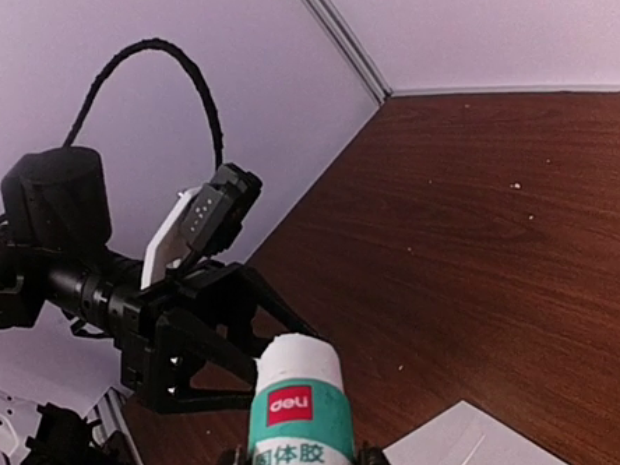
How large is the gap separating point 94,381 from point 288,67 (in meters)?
0.62

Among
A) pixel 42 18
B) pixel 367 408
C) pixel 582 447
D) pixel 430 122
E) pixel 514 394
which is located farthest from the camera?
pixel 430 122

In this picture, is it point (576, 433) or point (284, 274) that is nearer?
point (576, 433)

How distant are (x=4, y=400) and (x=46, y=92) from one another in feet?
1.36

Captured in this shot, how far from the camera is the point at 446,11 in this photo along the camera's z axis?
61.7cm

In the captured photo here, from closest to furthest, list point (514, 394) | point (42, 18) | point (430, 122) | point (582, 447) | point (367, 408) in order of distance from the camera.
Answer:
point (582, 447) < point (514, 394) < point (367, 408) < point (42, 18) < point (430, 122)

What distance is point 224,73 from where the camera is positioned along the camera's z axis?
716 mm

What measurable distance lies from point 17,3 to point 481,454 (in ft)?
2.49

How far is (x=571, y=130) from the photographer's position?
49.2 cm

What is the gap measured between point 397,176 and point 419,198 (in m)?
0.07

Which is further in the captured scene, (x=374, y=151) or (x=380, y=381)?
(x=374, y=151)

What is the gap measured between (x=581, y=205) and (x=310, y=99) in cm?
52.0

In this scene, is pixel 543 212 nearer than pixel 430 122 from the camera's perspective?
Yes

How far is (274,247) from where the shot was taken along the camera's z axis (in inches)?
28.00

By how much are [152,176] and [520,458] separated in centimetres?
60.4

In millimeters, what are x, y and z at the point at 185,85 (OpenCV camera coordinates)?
(-191, -225, 687)

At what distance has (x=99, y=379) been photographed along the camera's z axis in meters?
0.71

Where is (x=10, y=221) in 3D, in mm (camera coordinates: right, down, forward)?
(-202, -6, 276)

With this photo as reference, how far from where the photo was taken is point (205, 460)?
0.48 m

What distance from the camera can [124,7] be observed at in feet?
2.00

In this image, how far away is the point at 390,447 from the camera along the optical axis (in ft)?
1.21

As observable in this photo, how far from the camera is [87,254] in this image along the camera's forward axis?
0.956ft

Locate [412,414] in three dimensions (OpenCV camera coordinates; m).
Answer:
(0.090, 0.158, 0.386)
